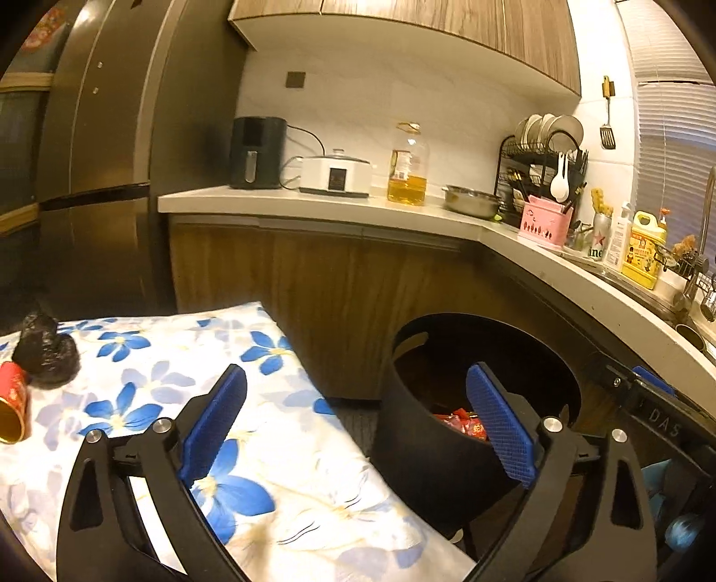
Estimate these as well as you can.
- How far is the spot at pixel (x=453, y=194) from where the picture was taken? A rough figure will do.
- About 1.07 m.
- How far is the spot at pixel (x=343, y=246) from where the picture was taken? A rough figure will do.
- About 0.77 m.
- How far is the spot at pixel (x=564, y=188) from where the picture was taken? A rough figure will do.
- About 0.75 m.
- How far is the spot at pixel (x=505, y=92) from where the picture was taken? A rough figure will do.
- About 1.01 m.
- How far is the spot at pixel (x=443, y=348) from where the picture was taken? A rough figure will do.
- About 0.37 m.
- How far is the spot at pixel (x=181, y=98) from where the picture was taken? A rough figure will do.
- About 0.60 m.
